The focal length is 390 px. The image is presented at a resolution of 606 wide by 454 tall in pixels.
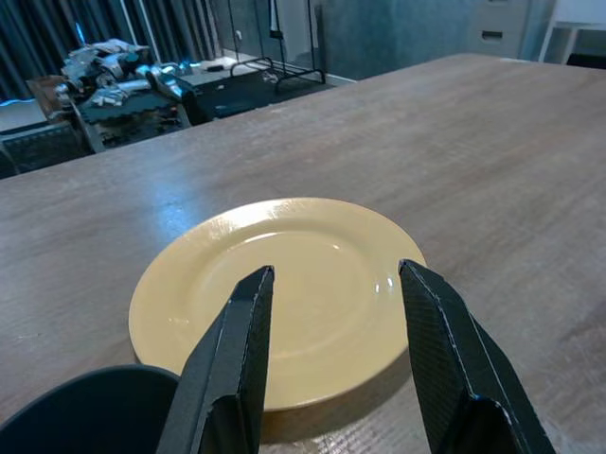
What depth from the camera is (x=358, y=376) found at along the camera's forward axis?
204mm

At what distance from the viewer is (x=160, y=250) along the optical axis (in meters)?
0.35

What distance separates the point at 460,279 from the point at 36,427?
0.847 feet

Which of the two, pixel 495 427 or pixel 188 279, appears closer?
pixel 495 427

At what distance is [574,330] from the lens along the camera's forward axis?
0.23 meters

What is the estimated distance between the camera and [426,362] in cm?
8.7

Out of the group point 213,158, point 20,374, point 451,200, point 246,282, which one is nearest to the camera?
point 246,282

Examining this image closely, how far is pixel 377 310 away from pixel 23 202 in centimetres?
44.6

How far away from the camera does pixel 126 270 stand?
1.071 ft

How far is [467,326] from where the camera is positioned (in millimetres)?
78

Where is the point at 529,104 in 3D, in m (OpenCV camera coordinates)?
(0.337, -0.184, 0.575)

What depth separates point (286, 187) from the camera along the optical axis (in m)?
0.42

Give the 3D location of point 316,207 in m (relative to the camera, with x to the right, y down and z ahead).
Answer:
(0.009, -0.017, 0.351)

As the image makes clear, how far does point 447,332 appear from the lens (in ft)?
0.26

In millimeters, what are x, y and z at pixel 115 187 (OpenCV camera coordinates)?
(-233, -47, 466)

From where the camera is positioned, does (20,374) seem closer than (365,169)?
Yes

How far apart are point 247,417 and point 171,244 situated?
26.9 cm

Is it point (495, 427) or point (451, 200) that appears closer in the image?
point (495, 427)

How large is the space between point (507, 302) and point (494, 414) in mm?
220

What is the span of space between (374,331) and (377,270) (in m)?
0.06

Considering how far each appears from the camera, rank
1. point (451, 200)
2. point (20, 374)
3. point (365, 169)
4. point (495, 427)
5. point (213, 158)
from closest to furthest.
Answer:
point (495, 427), point (20, 374), point (451, 200), point (365, 169), point (213, 158)

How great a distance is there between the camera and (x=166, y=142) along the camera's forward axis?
0.58 meters

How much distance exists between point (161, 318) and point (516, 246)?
0.895ft
